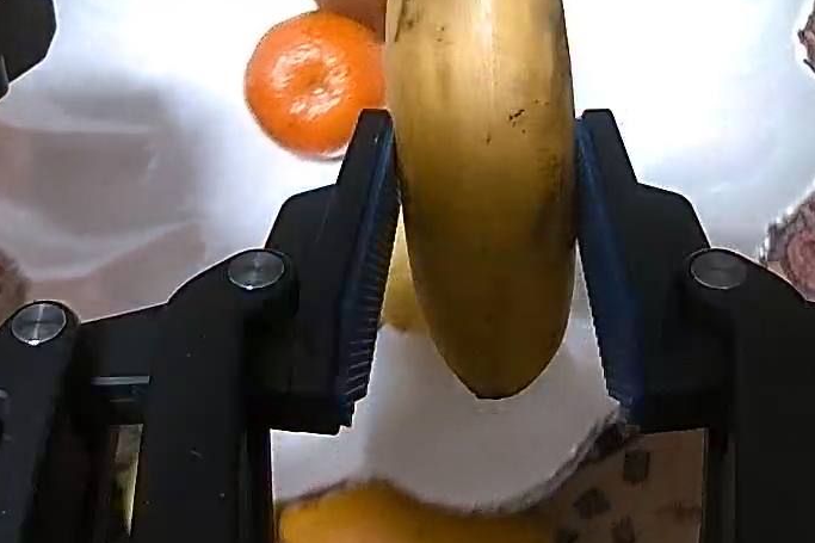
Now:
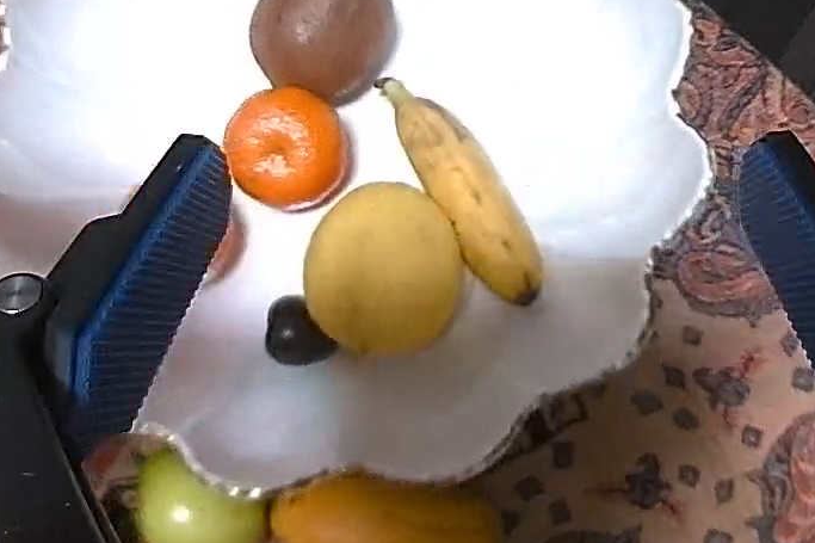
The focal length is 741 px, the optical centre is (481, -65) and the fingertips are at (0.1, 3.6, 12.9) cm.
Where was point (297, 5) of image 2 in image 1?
out of view
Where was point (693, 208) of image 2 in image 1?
out of view
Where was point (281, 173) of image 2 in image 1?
[316, 113]
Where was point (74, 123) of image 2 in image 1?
[94, 45]
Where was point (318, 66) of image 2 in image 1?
out of view
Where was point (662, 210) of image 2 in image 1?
[787, 176]
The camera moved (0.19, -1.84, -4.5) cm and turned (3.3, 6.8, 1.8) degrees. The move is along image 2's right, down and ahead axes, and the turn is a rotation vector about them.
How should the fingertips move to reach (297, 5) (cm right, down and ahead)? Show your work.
Match in image 1: out of view, so can't triangulate
Depth by eye ≈ 28.2 cm
Right of the camera ≈ -7.2 cm
Down from the camera ≈ 2.7 cm
From the fingertips = (right, down, depth) − fingertips = (-7.2, 2.7, 28.2) − (0.1, 3.6, 12.9) = (-7.3, -0.9, 15.3) cm
If I closed now, would that point be between the fingertips? no
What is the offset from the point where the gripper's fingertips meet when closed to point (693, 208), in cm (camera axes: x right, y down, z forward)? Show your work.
Match in image 1: out of view, so can't triangulate
Depth by eye ≈ 21.7 cm
Right of the camera ≈ 6.7 cm
Down from the camera ≈ 8.6 cm
From the fingertips = (right, down, depth) − fingertips = (6.7, 8.6, 21.7) − (0.1, 3.6, 12.9) = (6.6, 5.0, 8.8) cm
If I closed now, would that point be between the fingertips? no
